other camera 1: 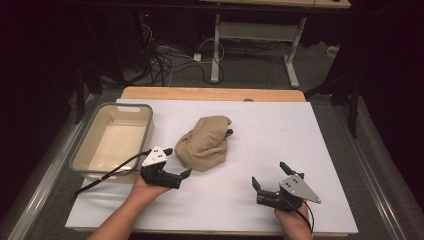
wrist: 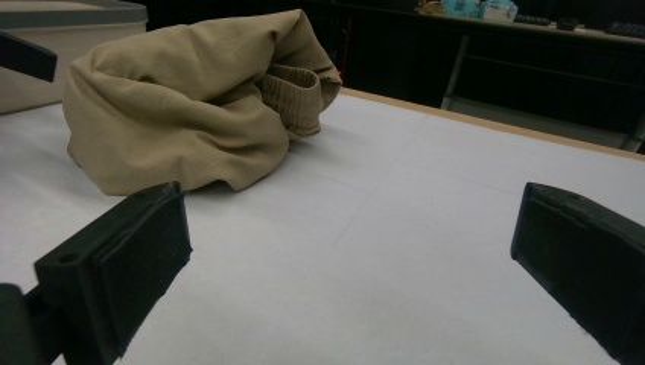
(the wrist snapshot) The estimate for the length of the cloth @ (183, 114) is 8.8 inches.
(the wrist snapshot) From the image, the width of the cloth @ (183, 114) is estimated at 4.7 inches.
